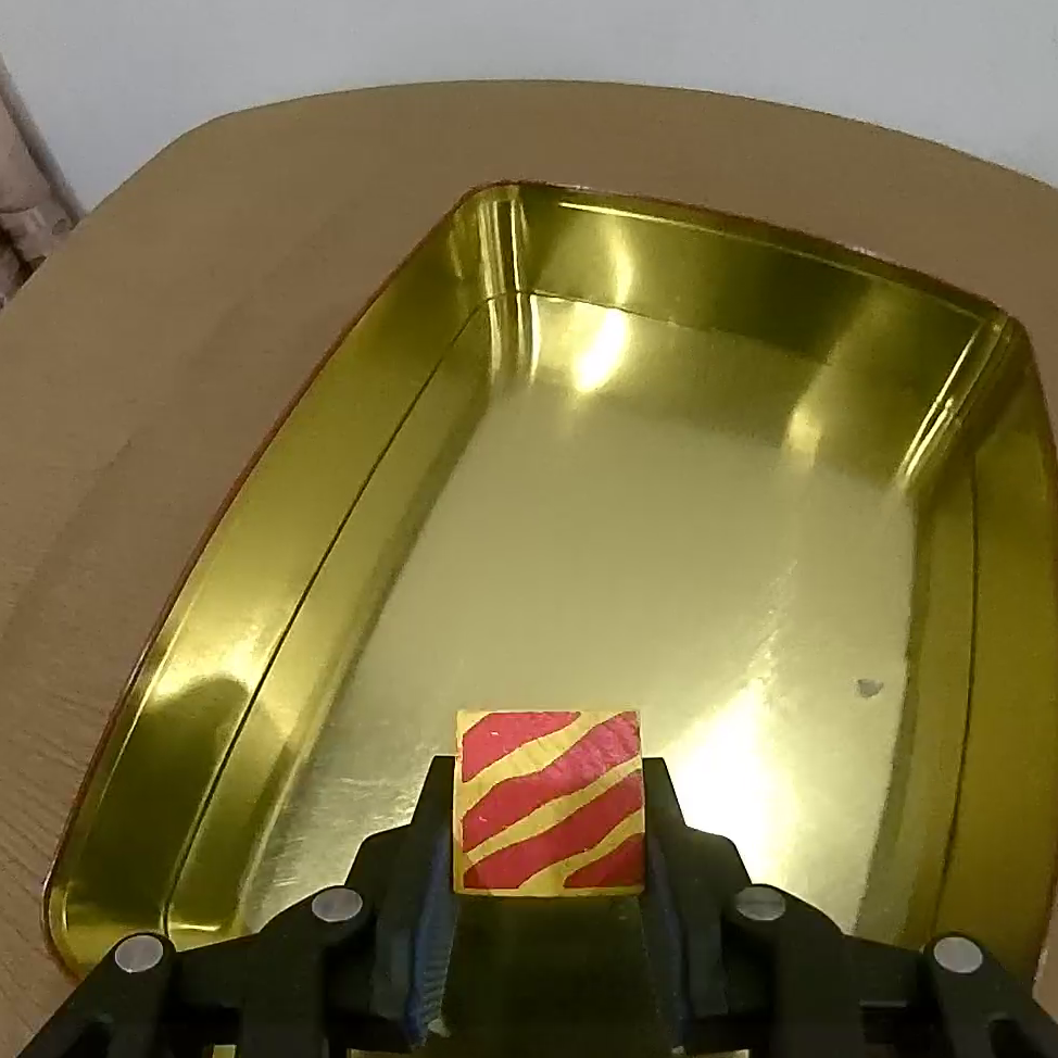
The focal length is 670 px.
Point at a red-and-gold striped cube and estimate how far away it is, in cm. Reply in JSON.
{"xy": [551, 800], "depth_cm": 10.7}
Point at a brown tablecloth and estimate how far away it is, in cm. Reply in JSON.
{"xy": [10, 541], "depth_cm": 20.4}
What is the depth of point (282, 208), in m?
0.291
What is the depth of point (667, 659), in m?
0.162
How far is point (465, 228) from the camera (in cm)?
17.8
